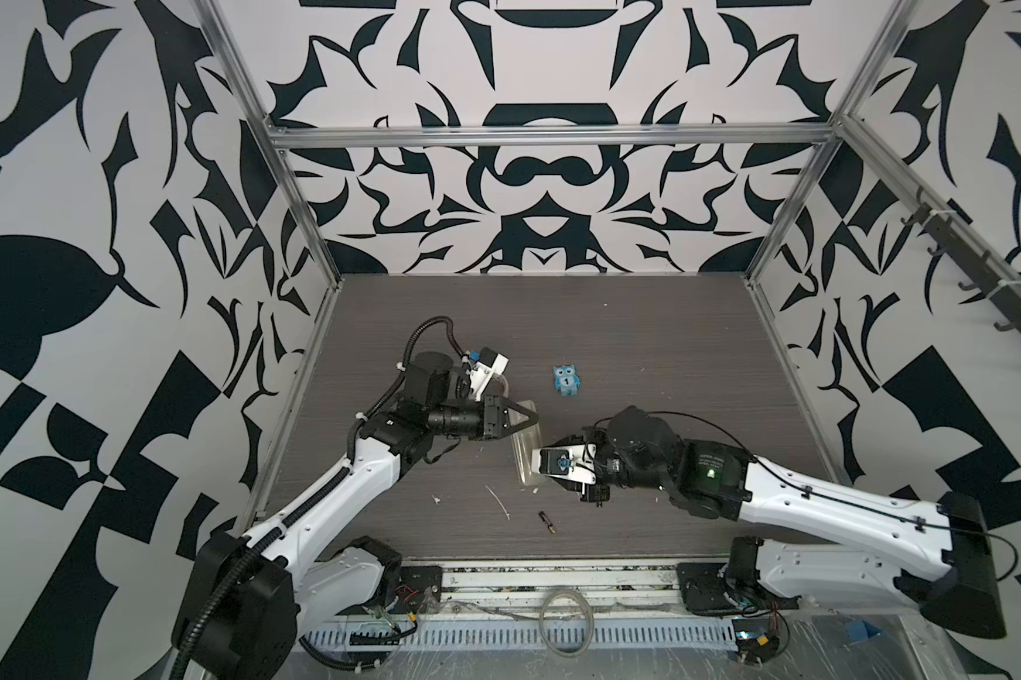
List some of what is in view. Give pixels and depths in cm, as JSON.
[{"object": "blue owl toy block", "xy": [566, 378], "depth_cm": 100.4}]
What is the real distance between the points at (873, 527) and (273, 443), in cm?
104.7
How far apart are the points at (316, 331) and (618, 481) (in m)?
0.92
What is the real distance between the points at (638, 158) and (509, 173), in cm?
29.8
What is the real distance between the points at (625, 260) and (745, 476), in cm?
81.7
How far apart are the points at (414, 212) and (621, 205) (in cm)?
51.9
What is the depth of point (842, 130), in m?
0.91
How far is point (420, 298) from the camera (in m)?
1.24
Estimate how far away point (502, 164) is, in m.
1.02
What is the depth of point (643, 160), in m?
1.01
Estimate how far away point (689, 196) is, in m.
1.09
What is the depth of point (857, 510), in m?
0.46
